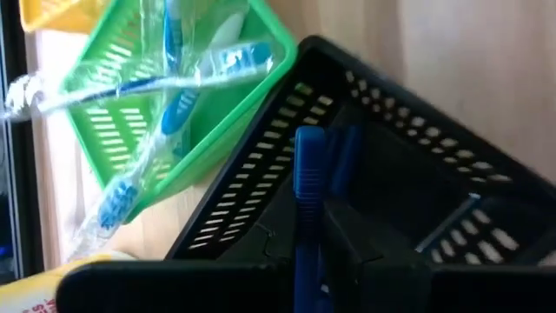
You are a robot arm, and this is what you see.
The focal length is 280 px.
Q: distance between the blue-handled razor at x=309, y=165 and the black basket at x=417, y=174? Write numbers in words. nine centimetres
What is the true 3D distance from the surface at x=177, y=63 to the surface at x=115, y=224? Write numbers in words. eleven centimetres
How far apart, point to point, are the surface at x=168, y=194 and the surface at x=152, y=50? Write numbers in words. ten centimetres
Estimate how far from the lens the black basket at x=417, y=174 is. Write numbers in words. sixteen centimetres
Please compute the straight-line distance between the surface at x=182, y=93 and the surface at x=57, y=248. Write numbers in words. thirty-one centimetres
Under 4 centimetres from the camera, the blue-handled razor at x=309, y=165? Yes or no? no
Work out whether the surface at x=182, y=93 or the surface at x=57, y=248 is the more distant one. the surface at x=57, y=248
From where this photo was taken, how far away is the surface at x=152, y=50? Write numbers in words. eighteen centimetres
